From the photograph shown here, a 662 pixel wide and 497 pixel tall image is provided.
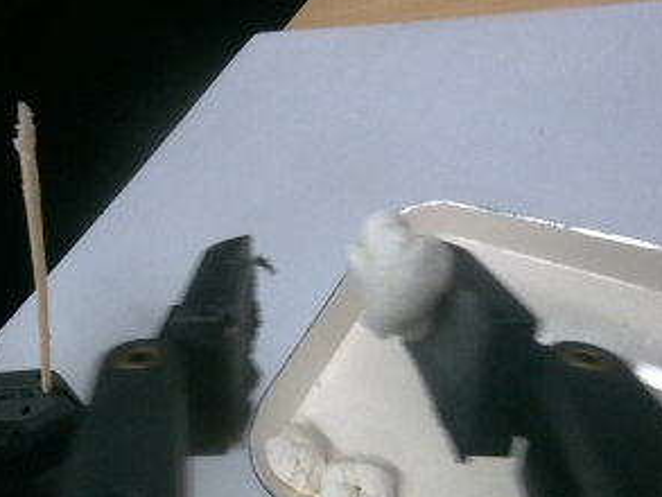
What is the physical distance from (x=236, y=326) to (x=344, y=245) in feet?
0.66

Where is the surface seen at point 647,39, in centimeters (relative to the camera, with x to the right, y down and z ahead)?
(15.7, -10.5, 26.1)

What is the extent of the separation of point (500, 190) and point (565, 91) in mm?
68

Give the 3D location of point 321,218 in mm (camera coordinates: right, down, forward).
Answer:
(-6, -19, 301)

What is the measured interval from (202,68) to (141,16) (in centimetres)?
13.9

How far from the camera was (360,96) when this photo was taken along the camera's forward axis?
35.9 centimetres

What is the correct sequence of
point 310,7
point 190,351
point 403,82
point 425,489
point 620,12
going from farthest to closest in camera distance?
point 310,7
point 403,82
point 620,12
point 425,489
point 190,351

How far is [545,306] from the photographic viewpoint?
204 mm

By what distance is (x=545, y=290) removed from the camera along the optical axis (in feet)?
0.68

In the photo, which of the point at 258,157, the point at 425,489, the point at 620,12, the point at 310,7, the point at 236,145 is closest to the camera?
the point at 425,489

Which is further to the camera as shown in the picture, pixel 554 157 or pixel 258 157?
pixel 258 157

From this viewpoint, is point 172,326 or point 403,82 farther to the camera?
point 403,82

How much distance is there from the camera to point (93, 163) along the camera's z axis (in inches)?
34.87

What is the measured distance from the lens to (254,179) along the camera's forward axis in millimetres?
364

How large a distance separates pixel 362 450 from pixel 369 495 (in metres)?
0.02

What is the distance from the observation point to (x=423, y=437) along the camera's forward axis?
19.6cm

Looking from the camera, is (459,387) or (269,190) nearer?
(459,387)

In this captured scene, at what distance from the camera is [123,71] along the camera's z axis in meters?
0.87

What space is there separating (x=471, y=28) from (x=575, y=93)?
10.8 centimetres

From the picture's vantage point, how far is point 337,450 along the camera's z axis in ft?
0.69

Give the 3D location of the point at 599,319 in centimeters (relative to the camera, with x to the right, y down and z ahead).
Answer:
(9.9, 2.6, 19.1)

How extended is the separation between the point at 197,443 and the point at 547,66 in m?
0.28

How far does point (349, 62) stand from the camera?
1.292 feet
